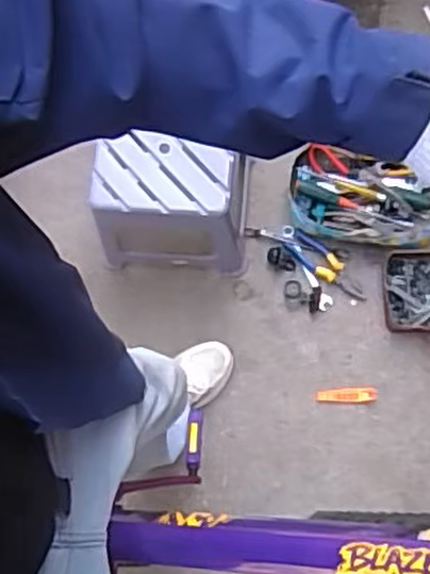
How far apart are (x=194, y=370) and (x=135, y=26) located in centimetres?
98.6

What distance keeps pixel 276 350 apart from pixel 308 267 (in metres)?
0.175

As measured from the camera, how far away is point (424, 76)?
0.457m

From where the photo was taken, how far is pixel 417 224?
1.450 m

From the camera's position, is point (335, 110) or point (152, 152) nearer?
point (335, 110)

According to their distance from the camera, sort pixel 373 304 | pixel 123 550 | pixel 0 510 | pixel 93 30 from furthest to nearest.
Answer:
pixel 373 304 → pixel 123 550 → pixel 0 510 → pixel 93 30

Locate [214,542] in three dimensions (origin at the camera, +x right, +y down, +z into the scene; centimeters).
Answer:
(0.0, 23.9, 69.3)

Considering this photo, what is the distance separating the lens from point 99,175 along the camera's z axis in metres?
1.295

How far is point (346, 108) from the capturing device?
0.461 m

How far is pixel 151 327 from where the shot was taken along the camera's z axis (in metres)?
1.470

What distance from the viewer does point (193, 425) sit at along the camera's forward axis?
1.218 metres

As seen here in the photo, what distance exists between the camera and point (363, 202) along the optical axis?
4.819ft

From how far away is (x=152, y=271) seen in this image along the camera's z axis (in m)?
1.501

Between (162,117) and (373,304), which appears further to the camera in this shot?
(373,304)

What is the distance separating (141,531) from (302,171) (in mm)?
920

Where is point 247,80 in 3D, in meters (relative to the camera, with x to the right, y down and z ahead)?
(0.019, -0.123, 0.445)

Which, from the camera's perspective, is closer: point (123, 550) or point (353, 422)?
point (123, 550)

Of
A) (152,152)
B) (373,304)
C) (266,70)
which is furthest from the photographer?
(373,304)

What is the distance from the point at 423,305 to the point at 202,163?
50.2 centimetres

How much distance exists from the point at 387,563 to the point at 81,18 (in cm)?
46.2

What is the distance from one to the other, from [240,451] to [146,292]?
1.193ft

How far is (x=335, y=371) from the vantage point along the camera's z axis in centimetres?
142.1

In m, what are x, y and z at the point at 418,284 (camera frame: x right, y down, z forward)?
(0.392, -0.004, 1.433)
